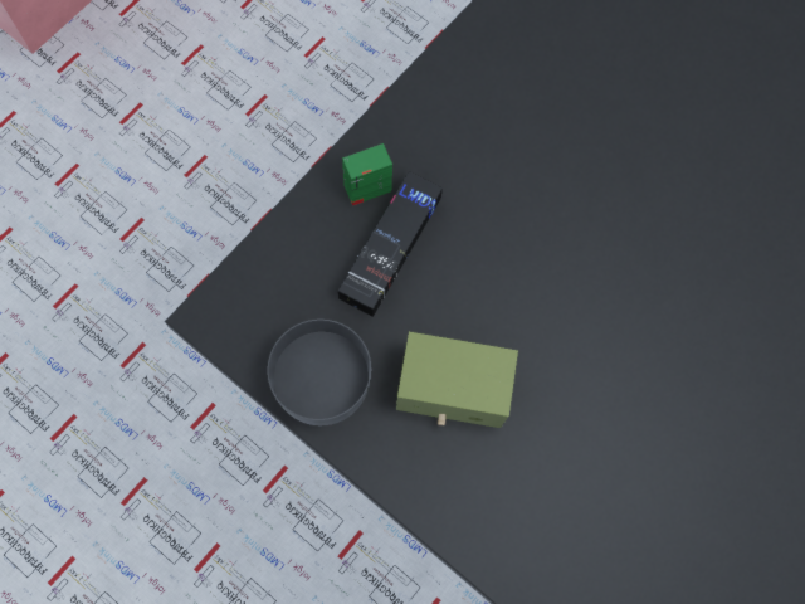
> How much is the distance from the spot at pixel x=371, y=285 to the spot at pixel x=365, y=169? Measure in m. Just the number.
0.13
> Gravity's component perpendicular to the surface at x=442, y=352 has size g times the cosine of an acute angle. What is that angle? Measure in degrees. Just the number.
0
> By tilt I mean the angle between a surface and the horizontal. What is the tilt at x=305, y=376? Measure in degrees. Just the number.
0
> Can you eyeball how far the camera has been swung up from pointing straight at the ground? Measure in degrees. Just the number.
18
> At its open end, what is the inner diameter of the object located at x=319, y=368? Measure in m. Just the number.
0.11
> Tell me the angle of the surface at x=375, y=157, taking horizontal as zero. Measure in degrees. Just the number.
0
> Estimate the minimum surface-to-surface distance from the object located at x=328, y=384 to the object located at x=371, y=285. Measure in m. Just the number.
0.04
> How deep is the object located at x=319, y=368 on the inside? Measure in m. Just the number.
0.04
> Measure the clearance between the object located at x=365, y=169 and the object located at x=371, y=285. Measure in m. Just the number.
0.01
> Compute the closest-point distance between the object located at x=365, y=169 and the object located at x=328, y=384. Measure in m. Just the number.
0.16
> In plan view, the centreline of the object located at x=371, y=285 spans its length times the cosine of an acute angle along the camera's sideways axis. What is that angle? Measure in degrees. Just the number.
62
